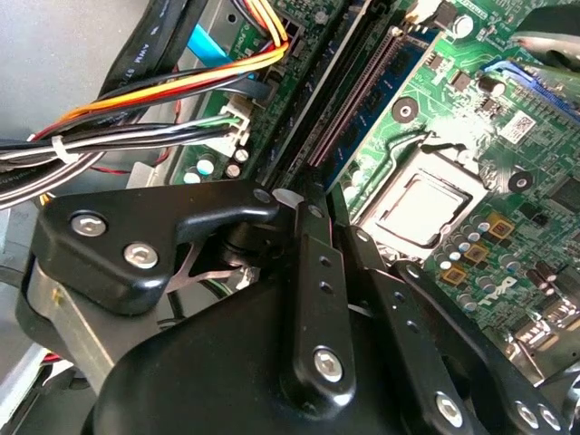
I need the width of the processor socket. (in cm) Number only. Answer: 5.5
